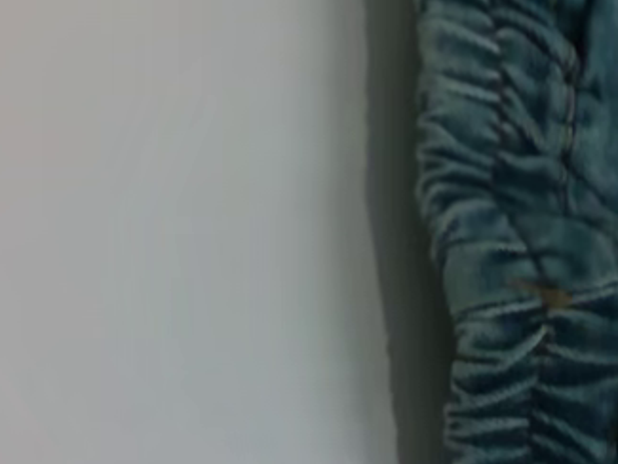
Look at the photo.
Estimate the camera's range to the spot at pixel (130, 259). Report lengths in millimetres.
Estimated at 257 millimetres.
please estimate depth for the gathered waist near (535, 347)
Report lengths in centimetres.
The camera is 29.1 centimetres from the gathered waist near (535, 347).
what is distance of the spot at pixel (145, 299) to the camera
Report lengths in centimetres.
About 25.6 centimetres from the camera.
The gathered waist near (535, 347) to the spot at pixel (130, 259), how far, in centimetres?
Around 10.5 centimetres.
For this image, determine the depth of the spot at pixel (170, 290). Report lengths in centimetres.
Its depth is about 26.1 centimetres.
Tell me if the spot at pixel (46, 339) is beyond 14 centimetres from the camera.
Yes
